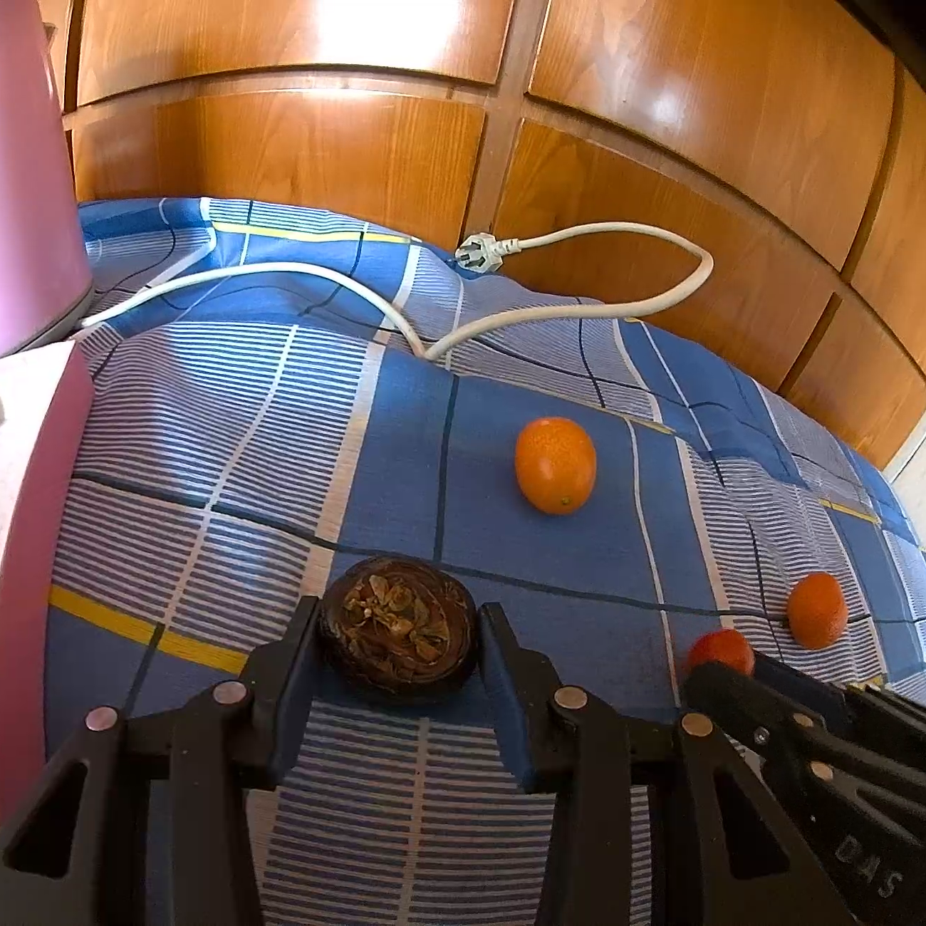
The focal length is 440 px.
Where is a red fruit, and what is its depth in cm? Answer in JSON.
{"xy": [720, 652], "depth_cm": 11.1}
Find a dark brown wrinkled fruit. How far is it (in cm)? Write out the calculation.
Location: (398, 627)
Edges: (320, 618), (475, 633)
Apparent span = √((475 - 320)² + (633 - 618)²) = 156 px
Actual span ≈ 3.9 cm
Depth = focal length · actual span / apparent span = 440 · 3.9 / 156 = 11.0 cm
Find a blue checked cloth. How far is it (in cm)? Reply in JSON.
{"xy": [275, 456], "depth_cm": 15.6}
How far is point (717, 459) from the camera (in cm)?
21.4
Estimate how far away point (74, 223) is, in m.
0.169
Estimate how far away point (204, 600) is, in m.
0.116
